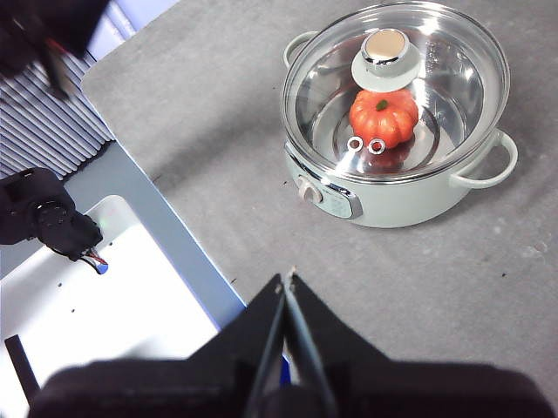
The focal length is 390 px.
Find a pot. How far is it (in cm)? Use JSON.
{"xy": [410, 187], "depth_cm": 39.3}
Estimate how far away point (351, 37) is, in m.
0.488
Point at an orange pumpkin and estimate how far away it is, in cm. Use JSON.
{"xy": [384, 117], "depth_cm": 45.4}
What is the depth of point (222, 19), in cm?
74.6
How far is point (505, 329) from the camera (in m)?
0.430
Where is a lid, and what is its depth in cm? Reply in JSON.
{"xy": [397, 82], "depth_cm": 39.6}
